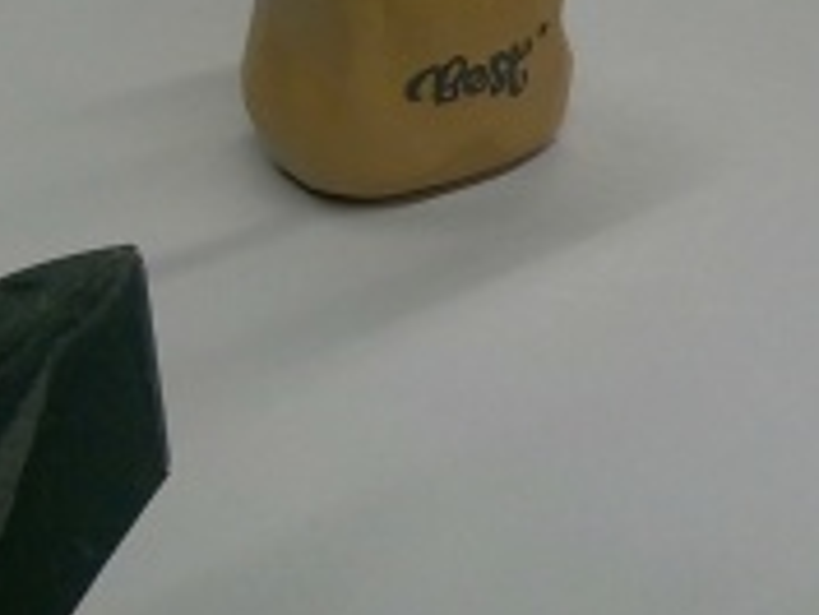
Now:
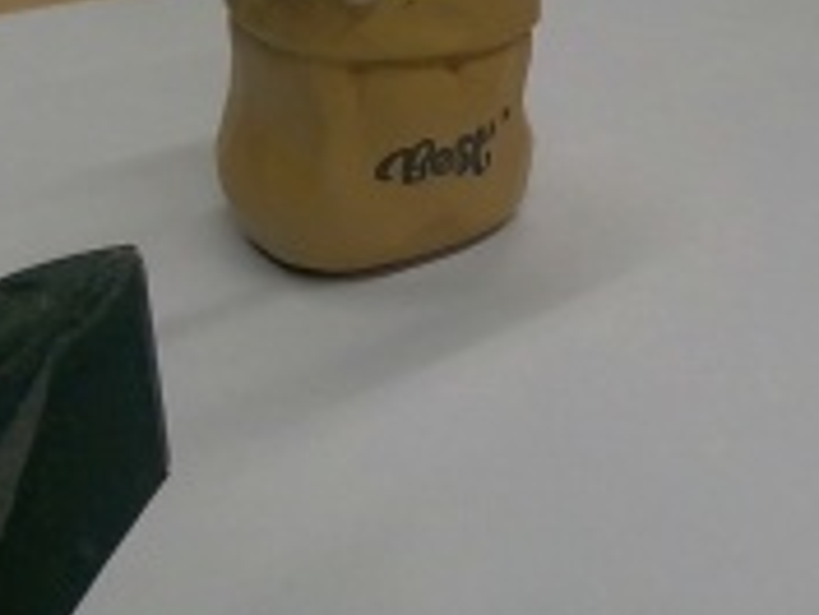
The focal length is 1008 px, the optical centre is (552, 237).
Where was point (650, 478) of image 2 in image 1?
[694, 412]
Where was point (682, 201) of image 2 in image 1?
[730, 125]
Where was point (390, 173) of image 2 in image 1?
[421, 92]
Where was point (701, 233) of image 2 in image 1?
[749, 158]
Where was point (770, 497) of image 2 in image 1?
out of view
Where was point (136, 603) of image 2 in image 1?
[155, 536]
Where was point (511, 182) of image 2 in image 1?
[549, 103]
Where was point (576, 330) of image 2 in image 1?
[616, 258]
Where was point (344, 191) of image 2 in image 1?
[373, 112]
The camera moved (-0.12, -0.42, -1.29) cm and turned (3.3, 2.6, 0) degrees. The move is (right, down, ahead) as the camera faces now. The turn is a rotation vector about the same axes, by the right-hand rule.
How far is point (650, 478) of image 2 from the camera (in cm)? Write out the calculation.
Same point in image 1: (694, 412)
Lens distortion: small
Without the rotation = (694, 412) rotated by (-3.3, -2.6, 0) degrees = (649, 471)
Shift in y = 471 - 478 = -7 px, too small to triangulate
Depth: about 20.8 cm
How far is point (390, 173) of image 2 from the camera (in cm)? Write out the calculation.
Same point in image 1: (421, 92)
Lens distortion: small
Without the rotation = (421, 92) rotated by (-3.3, -2.6, 0) degrees = (375, 150)
Shift in y = 150 - 173 = -23 px
Pixels from centre = 150 - 237 = -87 px
Depth = (focal length * move down - pixels from centre * move ahead) / shift = (1008 * (-0.42) - (-87) * (-1.29)) / (-23) = (-423.36 - 112.23) / (-23) = -535.59 / (-23) = 23.3 cm
